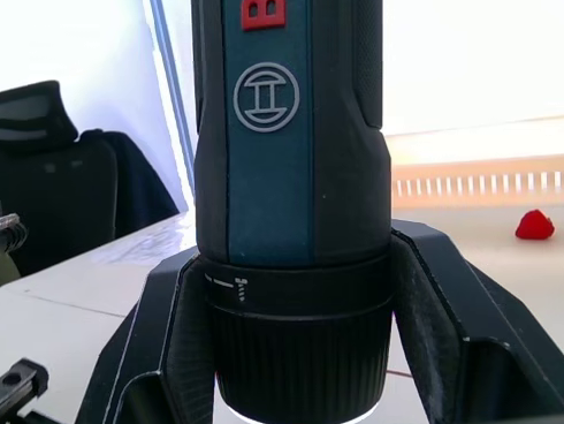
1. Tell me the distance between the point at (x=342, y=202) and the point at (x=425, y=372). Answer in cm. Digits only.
3.1
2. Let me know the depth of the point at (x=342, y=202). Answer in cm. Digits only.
7.7
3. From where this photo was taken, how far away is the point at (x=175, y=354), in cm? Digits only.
6.5
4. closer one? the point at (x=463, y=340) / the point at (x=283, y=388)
point at (x=463, y=340)
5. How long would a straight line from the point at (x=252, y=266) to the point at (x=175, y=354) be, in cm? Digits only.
2.1
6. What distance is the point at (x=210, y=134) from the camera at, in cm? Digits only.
7.9
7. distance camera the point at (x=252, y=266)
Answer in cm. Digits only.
7.9
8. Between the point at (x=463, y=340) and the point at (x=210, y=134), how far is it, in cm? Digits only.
5.1
